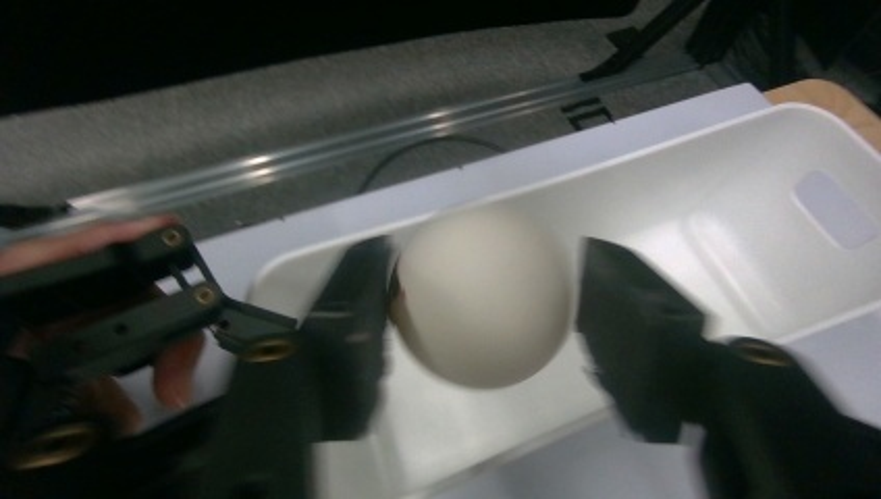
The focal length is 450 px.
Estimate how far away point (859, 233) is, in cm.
26.1
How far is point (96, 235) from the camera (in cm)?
14.1
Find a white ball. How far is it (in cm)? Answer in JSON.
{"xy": [481, 302], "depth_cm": 8.5}
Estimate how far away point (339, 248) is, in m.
0.182
